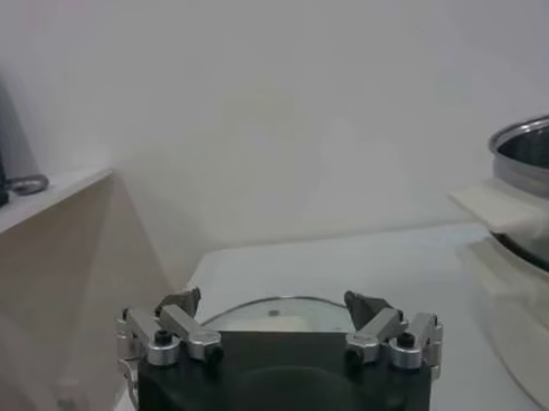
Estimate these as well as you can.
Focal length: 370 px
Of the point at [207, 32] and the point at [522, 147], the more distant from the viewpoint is the point at [207, 32].
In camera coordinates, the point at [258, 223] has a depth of 0.732 metres.
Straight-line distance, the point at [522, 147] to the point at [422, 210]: 0.318 metres.
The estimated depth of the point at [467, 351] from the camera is 0.403 metres.
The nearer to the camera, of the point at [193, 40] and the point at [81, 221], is the point at [193, 40].
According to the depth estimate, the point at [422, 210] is 0.684 metres from the camera.
